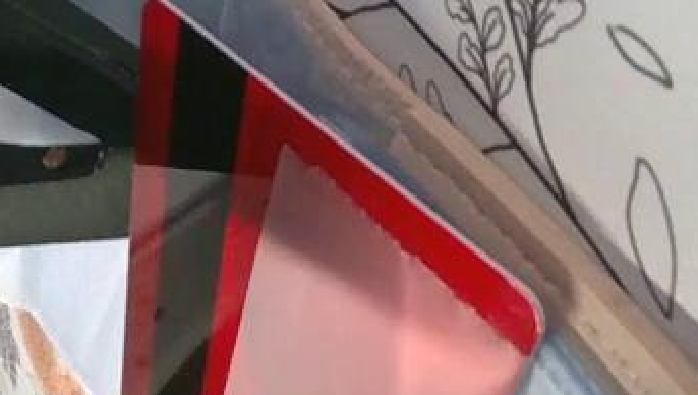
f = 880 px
**Question:** Pixel <418, 316> is how far from the camera? (Unit: centimetres)
**Answer:** 8.1

**Question:** I'm checking: pixel <216, 235> further than 7 cm from the camera?
**Answer:** Yes

**Question:** How far away from the viewer does pixel <279, 261> sit? (Unit: centimetres)
**Answer:** 9.5

**Question:** Pixel <334, 227> nearer to the lens than pixel <11, 145>?
**Answer:** Yes

**Question:** depth from camera for pixel <249, 357>
(Unit: centimetres)
**Answer:** 10.4

**Question:** Could you estimate how far pixel <210, 143> is from the camera? (Unit: centimetres)
**Answer:** 9.8

